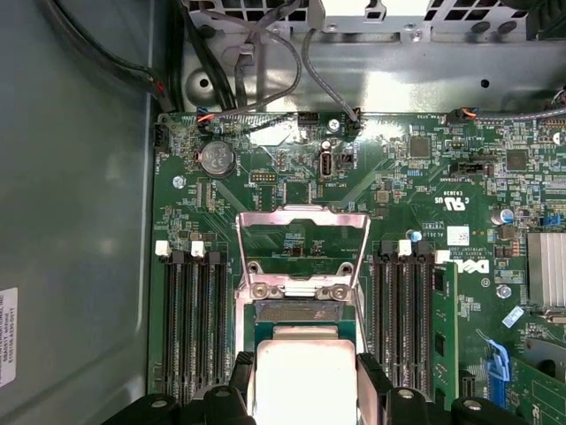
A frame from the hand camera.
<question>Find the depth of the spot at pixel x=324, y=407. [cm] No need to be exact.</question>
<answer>approximately 15 cm</answer>
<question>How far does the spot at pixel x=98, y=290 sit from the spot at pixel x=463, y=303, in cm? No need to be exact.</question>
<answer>approximately 20 cm</answer>
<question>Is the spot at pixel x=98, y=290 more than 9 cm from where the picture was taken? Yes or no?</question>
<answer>yes</answer>
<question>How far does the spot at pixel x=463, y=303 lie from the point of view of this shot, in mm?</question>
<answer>approximately 206 mm</answer>
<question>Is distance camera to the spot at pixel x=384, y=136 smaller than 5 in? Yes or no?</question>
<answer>no</answer>
